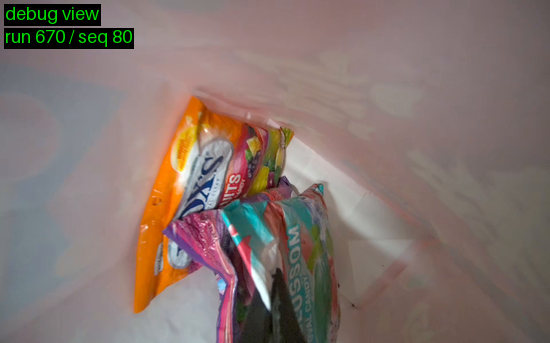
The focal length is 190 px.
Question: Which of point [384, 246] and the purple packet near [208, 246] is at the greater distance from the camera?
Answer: Point [384, 246] is further.

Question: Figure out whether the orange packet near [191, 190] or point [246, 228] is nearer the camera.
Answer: Going with point [246, 228].

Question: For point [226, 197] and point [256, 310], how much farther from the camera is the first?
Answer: Estimated 3.2 inches.

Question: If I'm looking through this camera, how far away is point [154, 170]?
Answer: That's 4.5 inches.

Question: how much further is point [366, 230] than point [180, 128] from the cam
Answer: The gap is 4.8 inches.

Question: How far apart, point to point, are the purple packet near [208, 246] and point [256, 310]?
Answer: Looks like 2.5 inches.

